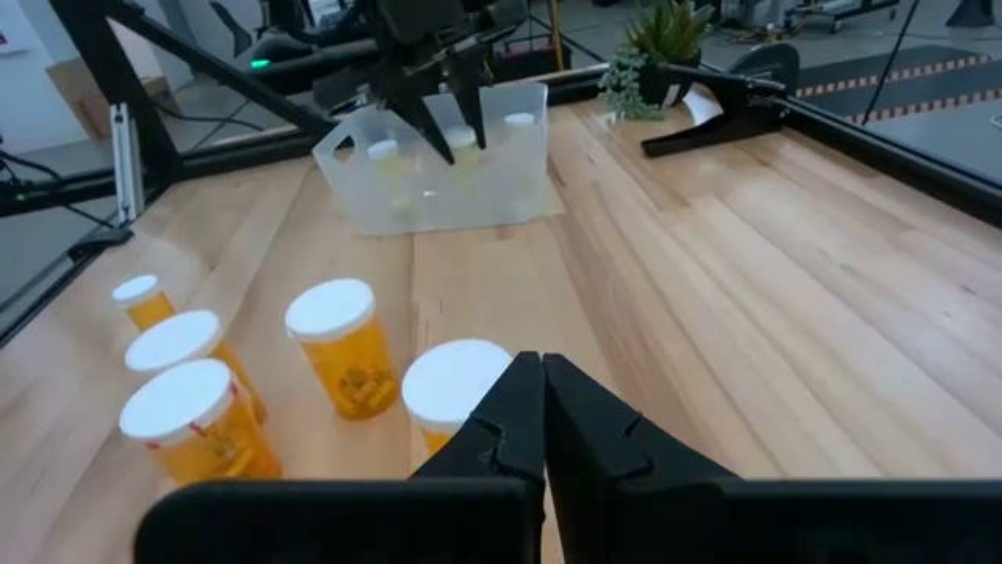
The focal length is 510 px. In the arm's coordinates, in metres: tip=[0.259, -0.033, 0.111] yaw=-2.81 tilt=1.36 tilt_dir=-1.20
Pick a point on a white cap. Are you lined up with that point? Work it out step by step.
White cap: pixel (450, 376)
Where the gripper would land if lowered straight down: below the image
Gap right in the image ≈ -0.039 m
Gap up in the image ≈ 0.066 m
Image right, in the arm's axes = (cos(yaw), sin(yaw)) = (cos(-2.81), sin(-2.81)) = (-0.946, -0.326)
Image up, in the arm's axes = (-sin(yaw), cos(yaw)) = (0.326, -0.946)
Move = gap right × image right + gap up × image up = -0.039 × (-0.946, -0.326) + 0.066 × (0.326, -0.946) = (0.058, -0.050) m
Target = tip + move = (0.259, -0.033) + (0.058, -0.050) = (0.317, -0.083) m
Distance to move = √(0.058² + (-0.050)²) = 0.077 m
Lined up (within 0.02 m)? 0.077 ≥ 0.02, so no
